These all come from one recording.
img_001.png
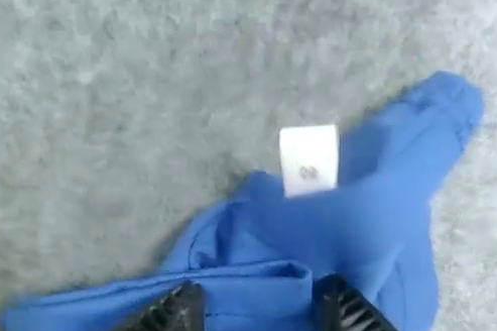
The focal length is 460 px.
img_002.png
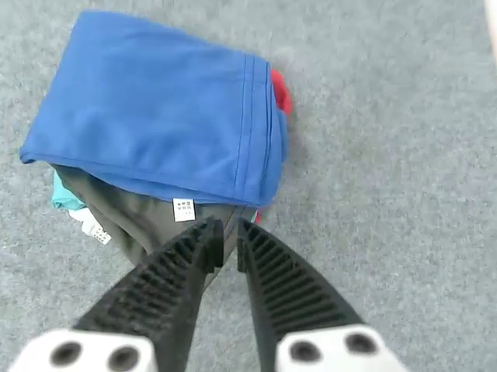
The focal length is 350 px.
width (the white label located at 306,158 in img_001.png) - 1.7 centimeters
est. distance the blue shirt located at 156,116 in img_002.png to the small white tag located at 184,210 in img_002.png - 7.0 centimeters
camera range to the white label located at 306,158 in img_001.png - 13.6 centimeters
